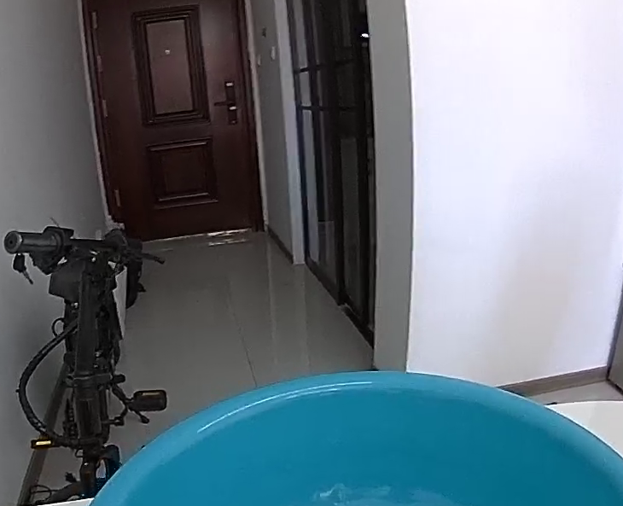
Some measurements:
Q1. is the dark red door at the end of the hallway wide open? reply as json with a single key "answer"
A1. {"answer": "no"}

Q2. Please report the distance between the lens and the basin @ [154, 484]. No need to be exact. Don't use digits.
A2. twenty-nine centimetres

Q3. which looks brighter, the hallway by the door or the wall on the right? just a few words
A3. the wall on the right

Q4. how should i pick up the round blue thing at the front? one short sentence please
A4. grip it by the rim and keep it level in case there's water inside.

